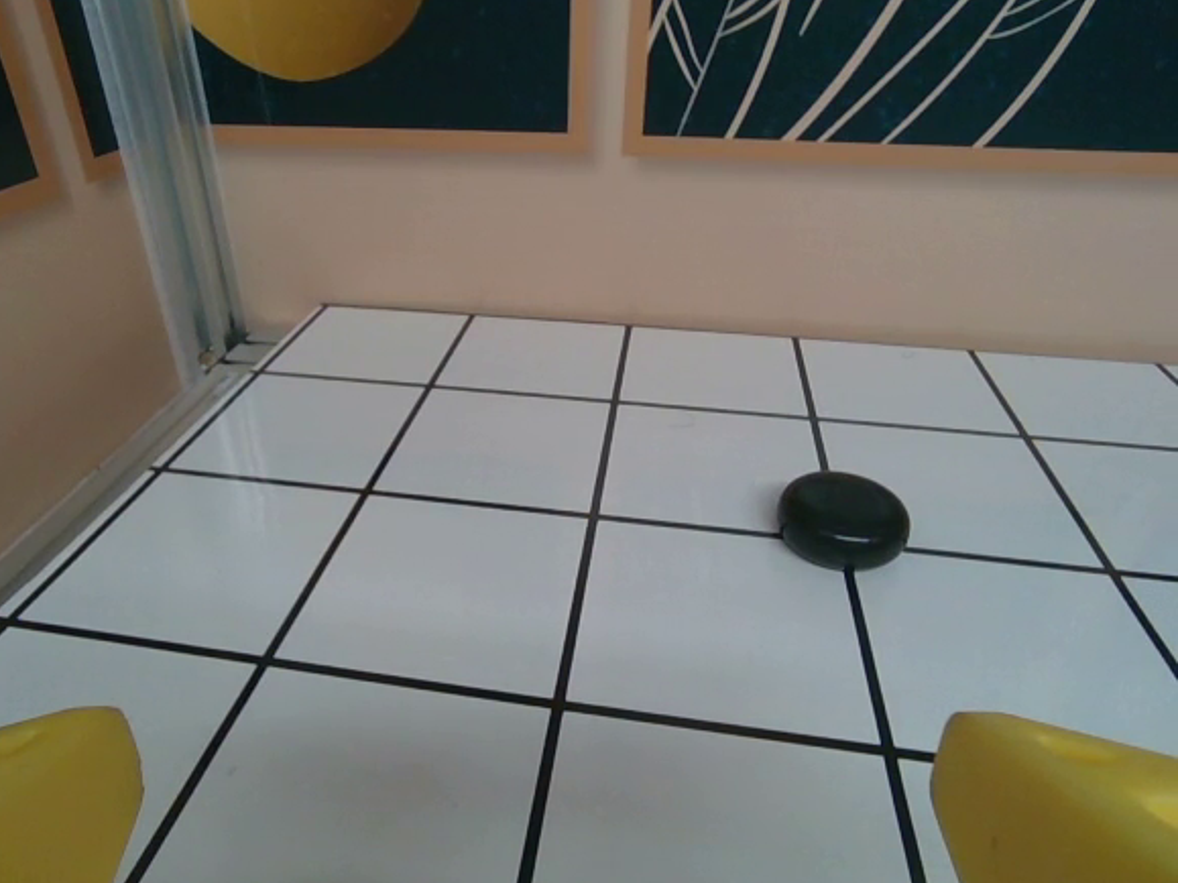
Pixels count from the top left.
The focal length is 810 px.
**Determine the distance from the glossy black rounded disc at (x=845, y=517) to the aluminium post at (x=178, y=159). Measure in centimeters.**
42.0 cm

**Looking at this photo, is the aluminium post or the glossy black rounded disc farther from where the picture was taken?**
the aluminium post

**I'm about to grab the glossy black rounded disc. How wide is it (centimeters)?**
4.8 cm

